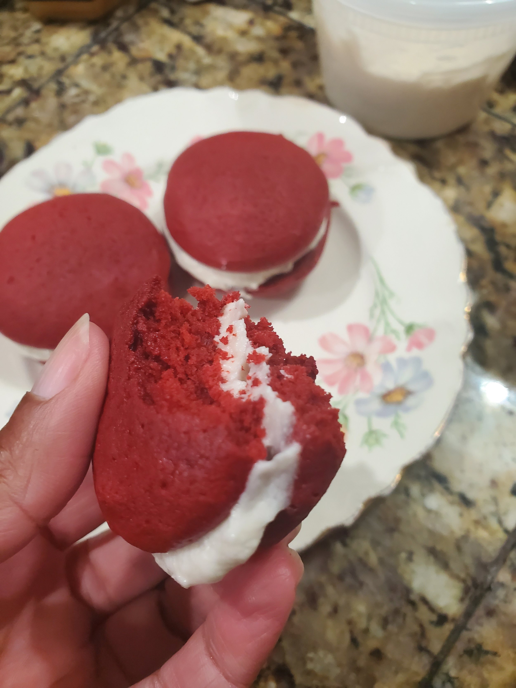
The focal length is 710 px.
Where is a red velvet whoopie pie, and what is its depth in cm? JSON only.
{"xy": [208, 433], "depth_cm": 12.3}
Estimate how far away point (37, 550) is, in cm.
17.5
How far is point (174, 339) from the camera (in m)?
0.140
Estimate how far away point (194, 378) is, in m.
0.134
